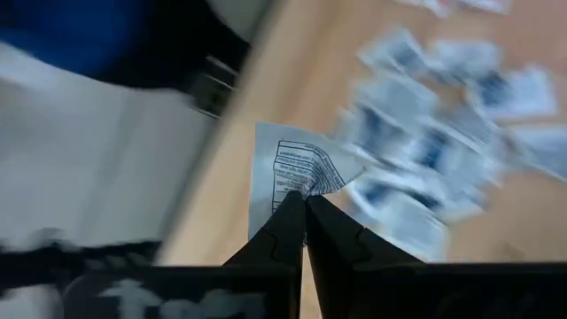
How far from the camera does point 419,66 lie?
26.0 cm

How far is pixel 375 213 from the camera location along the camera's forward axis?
0.261 meters

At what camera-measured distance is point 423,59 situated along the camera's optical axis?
260mm

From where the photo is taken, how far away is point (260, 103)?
357mm

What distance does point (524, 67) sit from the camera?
0.222 m

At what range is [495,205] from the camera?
22.2 centimetres

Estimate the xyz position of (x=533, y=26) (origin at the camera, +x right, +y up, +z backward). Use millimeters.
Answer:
(195, 103, -222)

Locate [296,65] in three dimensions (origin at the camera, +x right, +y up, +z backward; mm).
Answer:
(18, 109, -335)

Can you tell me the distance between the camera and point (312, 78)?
12.65 inches

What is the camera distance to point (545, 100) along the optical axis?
0.210 meters

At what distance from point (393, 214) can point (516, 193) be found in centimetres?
9.0

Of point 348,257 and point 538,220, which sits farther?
point 538,220

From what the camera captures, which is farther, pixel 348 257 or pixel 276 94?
pixel 276 94

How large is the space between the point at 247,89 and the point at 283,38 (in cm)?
7.5

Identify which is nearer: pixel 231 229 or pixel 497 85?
pixel 497 85

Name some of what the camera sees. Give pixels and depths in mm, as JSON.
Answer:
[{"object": "small white printed paper packet", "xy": [288, 177], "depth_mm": 111}]

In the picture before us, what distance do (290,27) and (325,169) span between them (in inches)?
11.23

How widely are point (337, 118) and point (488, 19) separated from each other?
0.149 m
